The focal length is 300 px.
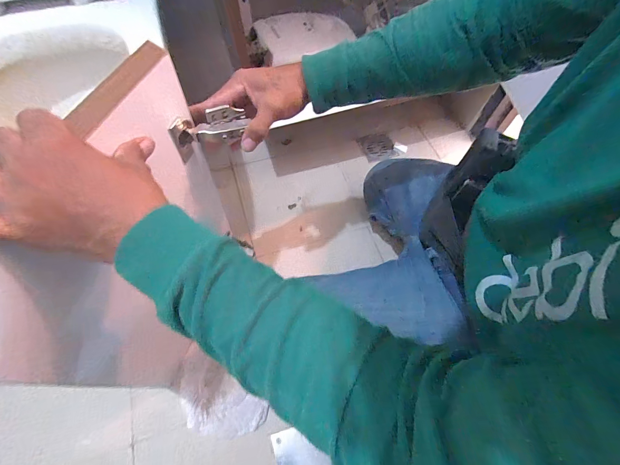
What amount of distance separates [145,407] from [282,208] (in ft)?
1.728

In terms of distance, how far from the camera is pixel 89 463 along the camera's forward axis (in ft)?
1.741

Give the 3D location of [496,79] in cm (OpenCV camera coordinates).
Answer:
(22.9, -18.7, 36.6)

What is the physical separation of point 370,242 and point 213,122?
1.630ft

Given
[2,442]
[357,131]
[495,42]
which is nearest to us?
[495,42]

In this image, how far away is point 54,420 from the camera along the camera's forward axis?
0.546 meters

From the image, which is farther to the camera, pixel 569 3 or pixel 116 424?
pixel 116 424

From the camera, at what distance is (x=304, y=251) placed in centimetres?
75.3

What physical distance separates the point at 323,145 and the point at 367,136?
5.60 inches

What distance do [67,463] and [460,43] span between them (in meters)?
0.893

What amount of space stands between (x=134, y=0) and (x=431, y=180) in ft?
2.026

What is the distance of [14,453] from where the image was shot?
1.705 feet

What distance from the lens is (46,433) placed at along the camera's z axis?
1.781 feet

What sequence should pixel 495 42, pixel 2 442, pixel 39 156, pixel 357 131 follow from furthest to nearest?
pixel 357 131 → pixel 2 442 → pixel 495 42 → pixel 39 156

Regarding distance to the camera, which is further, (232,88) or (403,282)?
(403,282)

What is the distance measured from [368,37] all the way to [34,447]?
85.5cm

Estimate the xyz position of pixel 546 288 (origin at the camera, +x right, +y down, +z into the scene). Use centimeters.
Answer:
(17.4, 4.1, 22.0)

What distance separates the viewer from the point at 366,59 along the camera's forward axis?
0.370m

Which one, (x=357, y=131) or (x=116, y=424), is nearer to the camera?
(x=116, y=424)

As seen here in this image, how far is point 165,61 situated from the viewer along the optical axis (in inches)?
12.04

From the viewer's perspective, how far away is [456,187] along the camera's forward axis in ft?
1.304

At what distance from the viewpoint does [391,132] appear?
0.935m

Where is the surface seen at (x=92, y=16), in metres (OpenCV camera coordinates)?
(-0.380, -0.378, 0.522)
